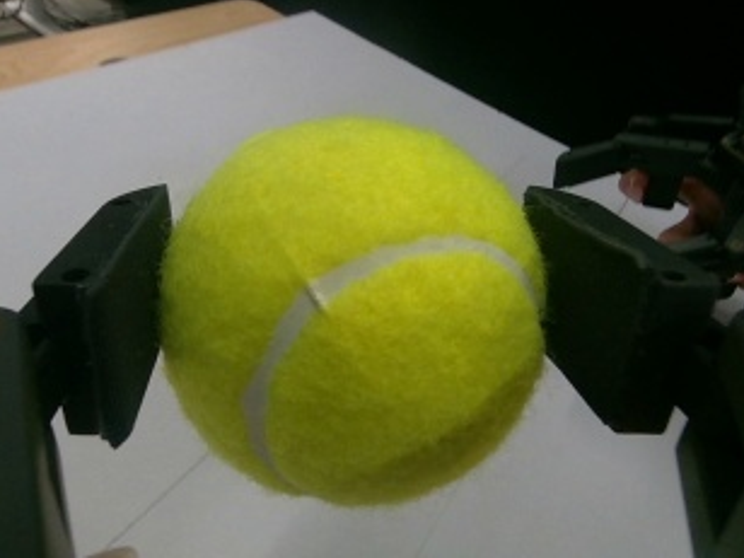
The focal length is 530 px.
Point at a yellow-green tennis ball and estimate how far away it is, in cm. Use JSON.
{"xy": [356, 286], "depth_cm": 5.9}
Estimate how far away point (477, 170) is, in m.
0.074
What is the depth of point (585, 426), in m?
0.282
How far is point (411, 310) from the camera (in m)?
0.060
